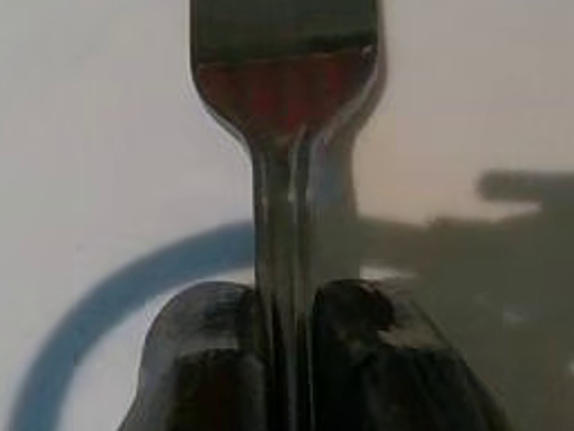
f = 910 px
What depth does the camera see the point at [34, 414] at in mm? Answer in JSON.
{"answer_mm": 103}
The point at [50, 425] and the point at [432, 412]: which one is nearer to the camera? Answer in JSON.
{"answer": "point at [432, 412]"}
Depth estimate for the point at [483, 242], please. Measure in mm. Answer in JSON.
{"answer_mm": 111}
